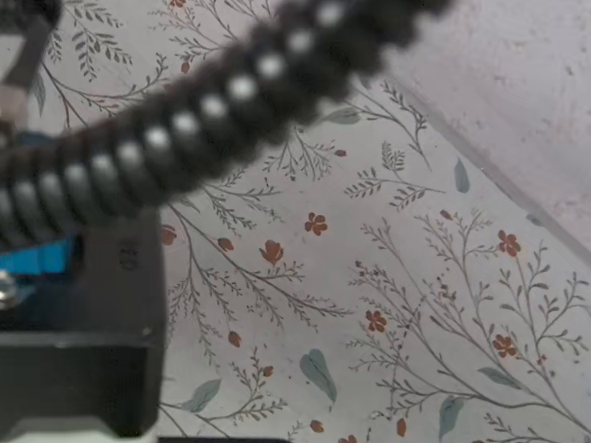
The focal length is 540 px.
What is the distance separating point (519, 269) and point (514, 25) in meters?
0.165

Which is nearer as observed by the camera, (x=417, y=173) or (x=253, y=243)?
(x=253, y=243)

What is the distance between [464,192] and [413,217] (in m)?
0.051

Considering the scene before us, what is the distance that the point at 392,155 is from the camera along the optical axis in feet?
1.457

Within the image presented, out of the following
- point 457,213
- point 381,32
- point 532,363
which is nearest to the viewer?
point 381,32

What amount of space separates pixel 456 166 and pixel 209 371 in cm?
25.2

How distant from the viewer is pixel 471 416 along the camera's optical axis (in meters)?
0.369

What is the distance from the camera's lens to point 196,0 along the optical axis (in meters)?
0.454

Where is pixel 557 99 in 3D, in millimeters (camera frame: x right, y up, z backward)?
(186, 82, -449)

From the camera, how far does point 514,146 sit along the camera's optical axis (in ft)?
1.598

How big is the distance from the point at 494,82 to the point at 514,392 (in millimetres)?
223

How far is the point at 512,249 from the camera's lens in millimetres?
439

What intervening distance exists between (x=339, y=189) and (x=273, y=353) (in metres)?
0.130

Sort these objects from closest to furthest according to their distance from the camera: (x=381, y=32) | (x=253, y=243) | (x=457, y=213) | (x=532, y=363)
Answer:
(x=381, y=32) → (x=253, y=243) → (x=532, y=363) → (x=457, y=213)

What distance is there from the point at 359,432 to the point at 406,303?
3.63 inches

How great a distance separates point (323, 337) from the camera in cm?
36.0

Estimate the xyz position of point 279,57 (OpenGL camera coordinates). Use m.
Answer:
(-0.002, 0.013, -0.047)

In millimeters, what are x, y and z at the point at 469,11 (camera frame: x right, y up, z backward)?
(124, 146, -450)

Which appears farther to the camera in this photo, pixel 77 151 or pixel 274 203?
pixel 274 203

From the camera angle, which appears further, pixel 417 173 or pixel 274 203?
pixel 417 173

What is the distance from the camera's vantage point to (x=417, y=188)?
1.436ft

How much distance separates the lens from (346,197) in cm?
41.4

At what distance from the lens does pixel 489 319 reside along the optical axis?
40.5 cm
